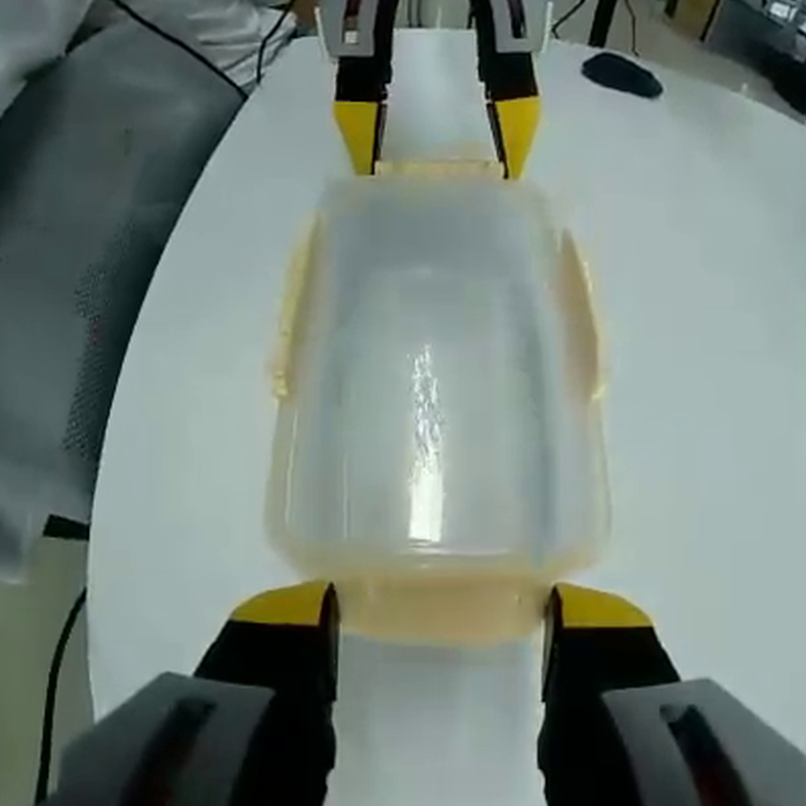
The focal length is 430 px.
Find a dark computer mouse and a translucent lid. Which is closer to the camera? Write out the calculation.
Dark computer mouse: pixel (605, 70), depth ≈ 38.5 cm
Translucent lid: pixel (438, 456), depth ≈ 18.7 cm
Depths: 18.7 < 38.5
Closer: translucent lid
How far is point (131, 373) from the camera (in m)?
0.219
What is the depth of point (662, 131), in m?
0.358
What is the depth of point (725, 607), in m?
0.170
